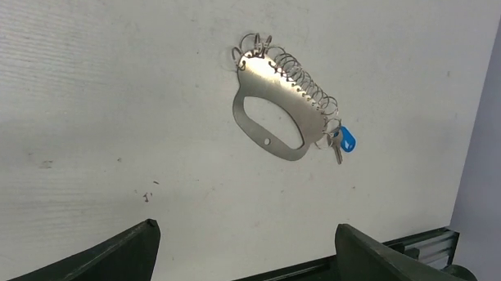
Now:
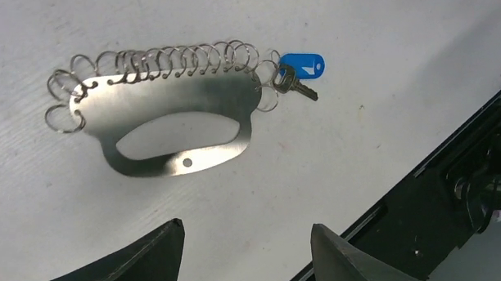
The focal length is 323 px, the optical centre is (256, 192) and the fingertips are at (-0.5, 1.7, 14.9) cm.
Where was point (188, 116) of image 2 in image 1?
[285, 115]
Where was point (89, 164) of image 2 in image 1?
[224, 94]
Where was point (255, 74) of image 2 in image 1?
[327, 123]
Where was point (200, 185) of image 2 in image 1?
[263, 161]
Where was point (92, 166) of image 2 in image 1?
[224, 97]
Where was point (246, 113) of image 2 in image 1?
[309, 141]
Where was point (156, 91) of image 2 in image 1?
[283, 89]
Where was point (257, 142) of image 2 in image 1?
[302, 162]
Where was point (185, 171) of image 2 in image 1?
[261, 146]
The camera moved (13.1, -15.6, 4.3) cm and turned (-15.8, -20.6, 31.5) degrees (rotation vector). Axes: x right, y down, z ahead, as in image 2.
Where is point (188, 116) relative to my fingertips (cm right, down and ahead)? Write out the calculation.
Match in image 1: (285, 115)
Lens distortion: small
Without the rotation = (285, 115) rotated by (15.8, 20.6, -31.5) degrees = (333, -36)
Disparity in y = -36 − 116 = -152 px
Pixels from centre = -36 − 192 = -228 px
Depth = (focal length × move down − pixels from centre × move ahead) ÷ disparity = (323 × (-15.6) − (-228) × 4.3) ÷ (-152) = (-5038.8 − (-980.4)) ÷ (-152) = -4058.4 ÷ (-152) = 26.7 cm
Right of the camera = (x − centre x) × depth ÷ focal length = (188 − 256) × 26.7 ÷ 323 = -5.6 cm
Down from the camera = (y − centre y) × depth ÷ focal length = (116 − 192) × 26.7 ÷ 323 = -6.3 cm
From the fingertips = (right, down, depth) − fingertips = (-5.6, -6.3, 26.7) − (-0.5, 1.7, 14.9) = (-5.1, -8.0, 11.8) cm
Would the fingertips close on that exact spot? no
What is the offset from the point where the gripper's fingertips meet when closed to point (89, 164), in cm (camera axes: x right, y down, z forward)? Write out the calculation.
Match in image 1: (224, 94)
Lens distortion: small
Without the rotation = (224, 94) rotated by (15.8, 20.6, -31.5) degrees = (260, -7)
Disparity in x = 260 − 89 = 171 px
Pixels from centre = 260 − 256 = 4 px
Depth = (focal length × move right − pixels from centre × move ahead) ÷ disparity = (323 × 13.1 − 4 × 4.3) ÷ 171 = (4231.3 − 17.2) ÷ 171 = 4214.1 ÷ 171 = 24.6 cm
Right of the camera = (x − centre x) × depth ÷ focal length = (89 − 256) × 24.6 ÷ 323 = -12.7 cm
Down from the camera = (y − centre y) × depth ÷ focal length = (164 − 192) × 24.6 ÷ 323 = -2.1 cm
From the fingertips = (right, down, depth) − fingertips = (-12.7, -2.1, 24.6) − (-0.5, 1.7, 14.9) = (-12.2, -3.8, 9.7) cm
Would the fingertips close on that exact spot? no
